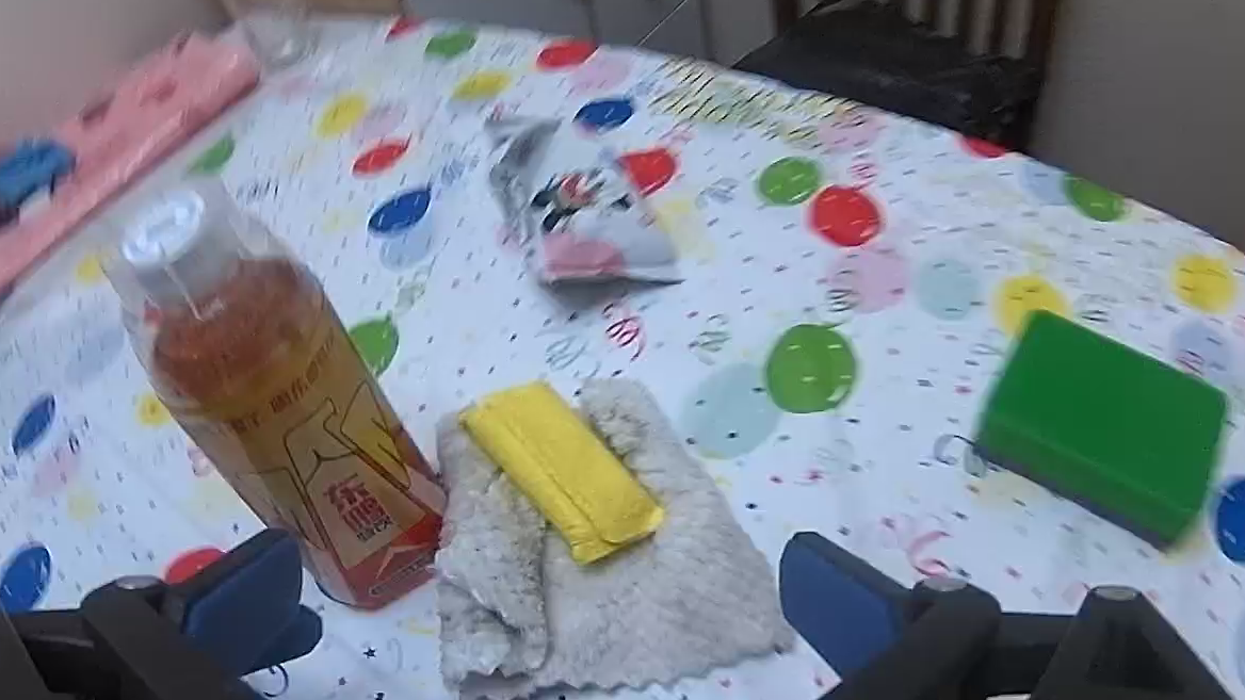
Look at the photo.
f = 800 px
Quick one: is the yellow cloth at (535,438) under 2 cm wide?
a: No
b: Yes
-> a
Let me know the depth of the pink cloth at (197,78).
a: 138.7 cm
b: 63.7 cm
-> b
Estimate depth: the yellow cloth at (535,438).
a: 19.5 cm
b: 30.7 cm
-> b
If I'm looking through this camera, how far away is the green sponge?
a: 39.5 cm
b: 25.0 cm
-> b
